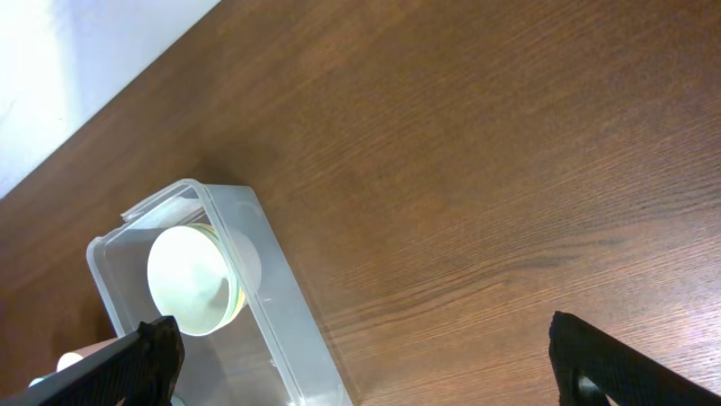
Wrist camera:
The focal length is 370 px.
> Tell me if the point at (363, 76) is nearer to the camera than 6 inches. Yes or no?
no
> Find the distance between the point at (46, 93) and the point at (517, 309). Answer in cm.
about 59.9 centimeters
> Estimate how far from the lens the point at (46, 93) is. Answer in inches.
about 17.8 inches
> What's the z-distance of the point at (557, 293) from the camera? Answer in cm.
about 33.1 centimeters
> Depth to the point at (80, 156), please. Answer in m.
about 0.544 meters
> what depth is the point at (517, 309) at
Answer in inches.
about 13.5 inches
